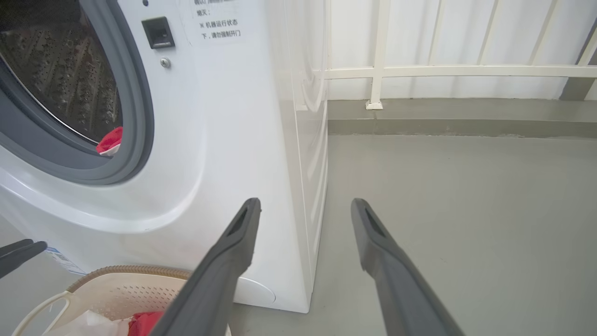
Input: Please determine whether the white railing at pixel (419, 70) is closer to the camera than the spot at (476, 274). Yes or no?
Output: No
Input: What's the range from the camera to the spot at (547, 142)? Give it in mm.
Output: 848 mm
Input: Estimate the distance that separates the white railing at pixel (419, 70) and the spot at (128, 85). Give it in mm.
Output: 1098 mm
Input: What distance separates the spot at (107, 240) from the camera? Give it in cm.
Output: 38.7 cm
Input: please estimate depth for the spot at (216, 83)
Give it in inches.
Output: 7.2 in
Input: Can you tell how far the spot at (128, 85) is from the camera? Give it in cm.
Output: 21.5 cm
